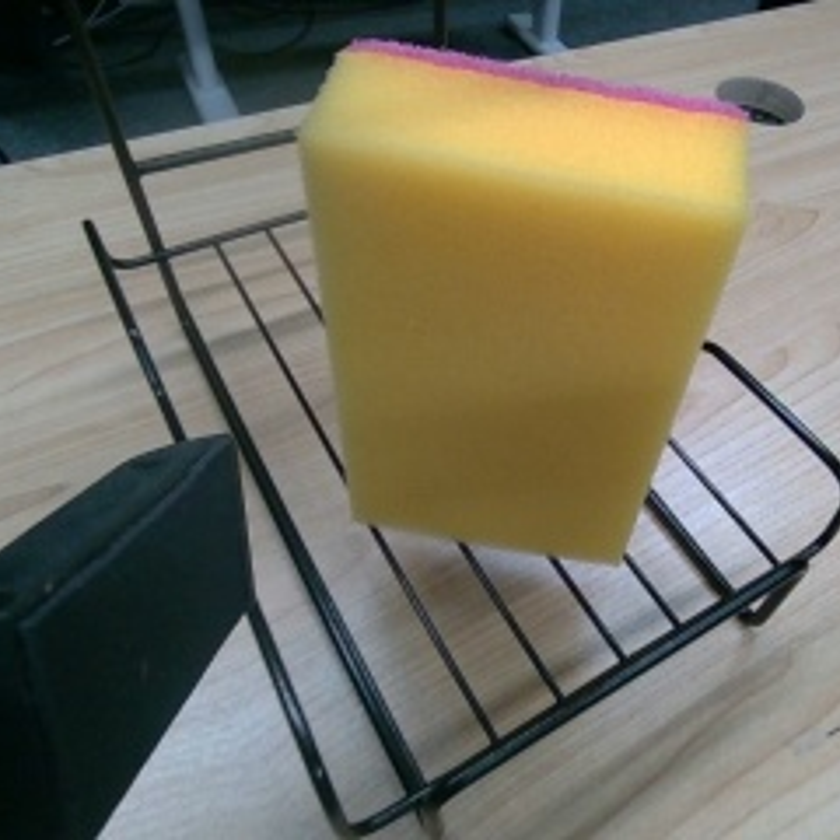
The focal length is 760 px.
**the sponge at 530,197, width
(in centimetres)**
6.7 centimetres

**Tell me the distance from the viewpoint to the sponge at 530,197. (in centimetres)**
11.4 centimetres

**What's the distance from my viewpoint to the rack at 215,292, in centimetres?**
28.7 centimetres

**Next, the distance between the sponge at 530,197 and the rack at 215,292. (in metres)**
0.211 metres

